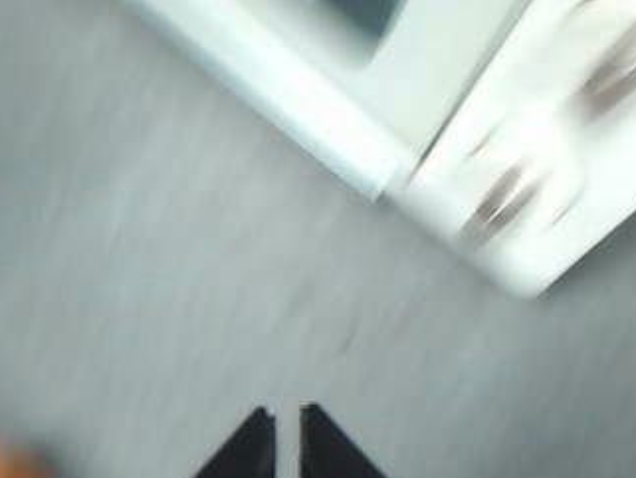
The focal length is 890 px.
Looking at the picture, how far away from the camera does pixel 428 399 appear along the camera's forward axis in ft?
1.144

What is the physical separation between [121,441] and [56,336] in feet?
0.151

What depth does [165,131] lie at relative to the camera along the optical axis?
14.62 inches

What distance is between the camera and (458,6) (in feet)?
0.889

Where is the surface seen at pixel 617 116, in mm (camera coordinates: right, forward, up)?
(85, 257, 35)

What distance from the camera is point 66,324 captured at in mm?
330

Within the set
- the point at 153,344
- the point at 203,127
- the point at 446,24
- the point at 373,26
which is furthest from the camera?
the point at 203,127

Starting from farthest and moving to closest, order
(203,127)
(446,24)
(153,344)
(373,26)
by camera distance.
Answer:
(203,127)
(153,344)
(373,26)
(446,24)

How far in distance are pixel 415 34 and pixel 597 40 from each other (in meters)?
0.067

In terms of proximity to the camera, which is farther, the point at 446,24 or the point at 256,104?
the point at 256,104

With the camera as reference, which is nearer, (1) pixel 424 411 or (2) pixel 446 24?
(2) pixel 446 24

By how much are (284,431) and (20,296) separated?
4.34 inches

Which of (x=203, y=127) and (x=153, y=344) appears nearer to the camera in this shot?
(x=153, y=344)

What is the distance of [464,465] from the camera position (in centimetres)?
34.1

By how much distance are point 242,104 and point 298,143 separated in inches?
1.18

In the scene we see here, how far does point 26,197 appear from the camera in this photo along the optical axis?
347 millimetres

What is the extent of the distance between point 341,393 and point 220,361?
0.157 ft

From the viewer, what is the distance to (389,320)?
35.9 cm

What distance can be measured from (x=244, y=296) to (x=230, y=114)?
3.27 inches

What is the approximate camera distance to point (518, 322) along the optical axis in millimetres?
371

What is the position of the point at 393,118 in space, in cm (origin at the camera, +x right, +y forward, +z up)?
(2.8, 33.2, 4.5)

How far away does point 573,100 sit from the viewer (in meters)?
0.263

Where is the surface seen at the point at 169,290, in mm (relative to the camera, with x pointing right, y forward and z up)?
(-58, 344, -20)
